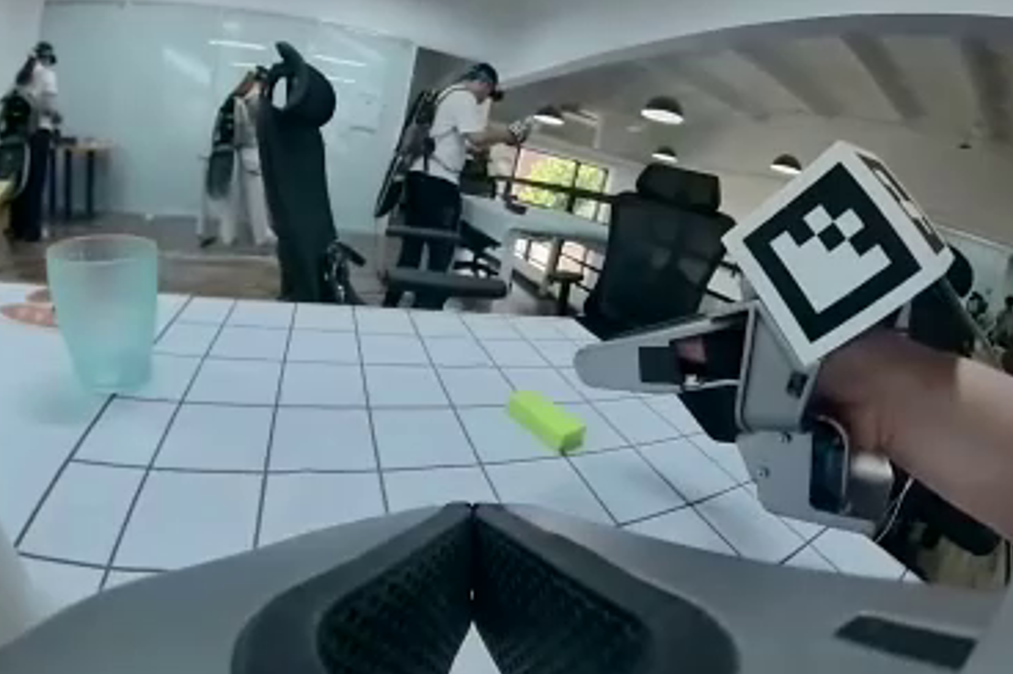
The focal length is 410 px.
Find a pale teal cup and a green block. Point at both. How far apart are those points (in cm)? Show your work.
Pale teal cup: at (103, 312), depth ~ 22.1 cm
Green block: at (546, 422), depth ~ 30.8 cm
Difference in the image plane ~ 31.0 cm
Depth difference = 30.8 - 22.1 = 8.7 cm
Distance = sqrt(difference in the image plane**2 + depth difference**2) = sqrt(31.0**2 + 8.7**2) = 32.2 cm
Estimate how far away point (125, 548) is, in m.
0.14
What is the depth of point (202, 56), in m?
3.63
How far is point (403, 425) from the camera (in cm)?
29.1
